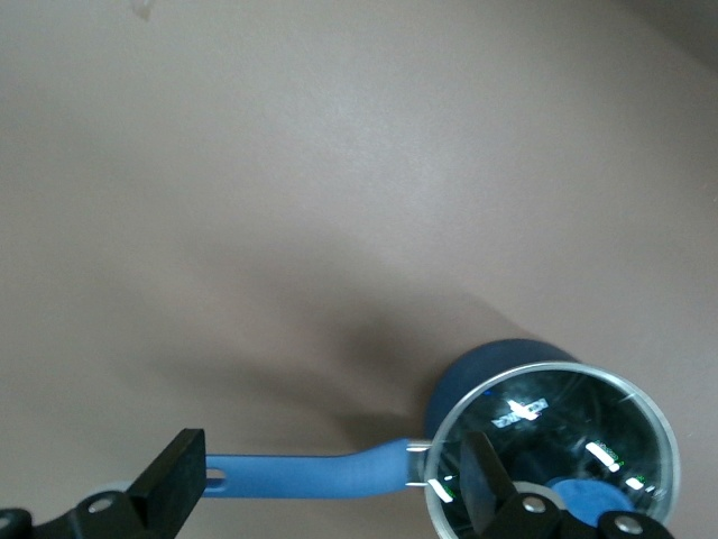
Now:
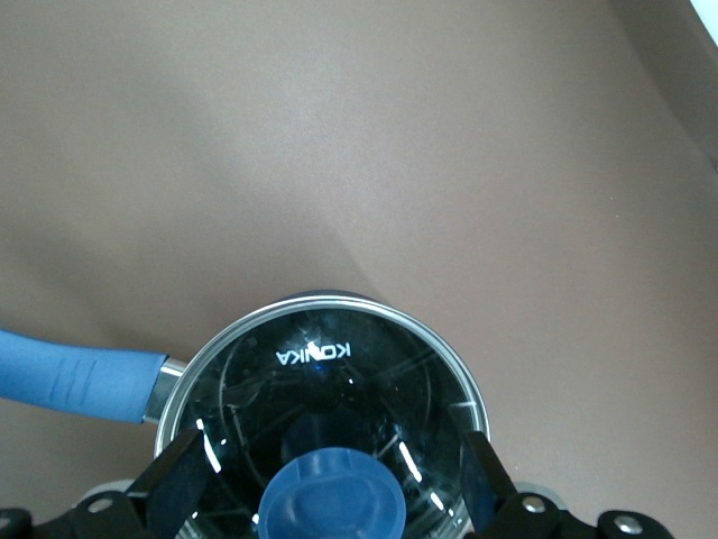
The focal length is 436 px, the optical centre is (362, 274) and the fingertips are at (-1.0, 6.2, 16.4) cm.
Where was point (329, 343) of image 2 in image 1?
[528, 402]
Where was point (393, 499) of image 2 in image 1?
[620, 502]
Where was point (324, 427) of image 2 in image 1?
[539, 459]
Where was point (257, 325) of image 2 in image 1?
[469, 404]
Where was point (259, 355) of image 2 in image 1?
[479, 425]
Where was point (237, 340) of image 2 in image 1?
[458, 419]
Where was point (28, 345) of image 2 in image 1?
[329, 462]
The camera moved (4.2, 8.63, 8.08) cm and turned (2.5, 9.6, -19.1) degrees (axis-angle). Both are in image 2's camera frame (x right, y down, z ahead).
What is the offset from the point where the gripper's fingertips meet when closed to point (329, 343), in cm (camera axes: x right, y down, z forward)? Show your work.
Same point in image 1: (528, 402)
Lens distortion: small
With the camera's turn undone = (528, 402) rotated by (-2.5, -9.6, 19.1) degrees = (400, 452)
Parallax in y = 452 - 343 = 109 px
Pixels from centre = 452 - 274 = 178 px
Depth = (focal length * move down - pixels from centre * move ahead) / parallax = (436 * 8.63 - 178 * 8.08) / 109 = (3762.68 - 1438.24) / 109 = 2324.44 / 109 = 21.3 cm
Right of the camera = (x - centre x) * depth / focal length = (329 - 362) * 21.3 / 436 = -1.6 cm
Down from the camera = (y - centre y) * depth / focal length = (343 - 274) * 21.3 / 436 = 3.4 cm
From the fingertips = (right, down, depth) - fingertips = (-1.6, 3.4, 21.3) - (-1.0, 6.2, 16.4) = (-0.6, -2.8, 4.9) cm
Would the fingertips close on that exact spot? no
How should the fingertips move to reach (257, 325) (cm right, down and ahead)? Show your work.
Same point in image 1: (469, 404)
Lens distortion: small
With the camera's turn undone = (469, 404) rotated by (-2.5, -9.6, 19.1) degrees = (345, 438)
Parallax in y = 438 - 325 = 113 px
Pixels from centre = 438 - 274 = 164 px
Depth = (focal length * move down - pixels from centre * move ahead) / parallax = (436 * 8.63 - 164 * 8.08) / 113 = (3762.68 - 1325.12) / 113 = 2437.56 / 113 = 21.6 cm
Right of the camera = (x - centre x) * depth / focal length = (257 - 362) * 21.6 / 436 = -5.2 cm
Down from the camera = (y - centre y) * depth / focal length = (325 - 274) * 21.6 / 436 = 2.5 cm
From the fingertips = (right, down, depth) - fingertips = (-5.2, 2.5, 21.6) - (-1.0, 6.2, 16.4) = (-4.2, -3.7, 5.2) cm
Would the fingertips close on that exact spot? no
